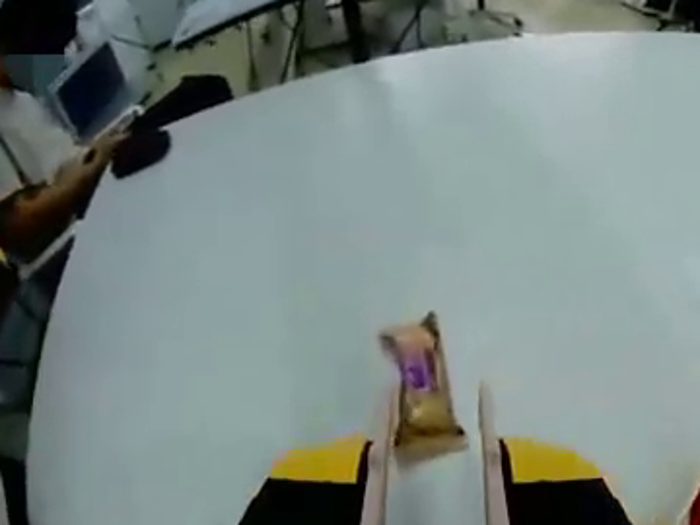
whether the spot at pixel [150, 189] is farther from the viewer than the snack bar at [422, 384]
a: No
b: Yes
b

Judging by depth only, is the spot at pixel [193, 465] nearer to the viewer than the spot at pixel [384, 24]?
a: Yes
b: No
a

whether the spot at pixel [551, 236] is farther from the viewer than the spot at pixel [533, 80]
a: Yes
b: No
b

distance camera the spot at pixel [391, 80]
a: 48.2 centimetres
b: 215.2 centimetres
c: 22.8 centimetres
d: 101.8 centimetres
a

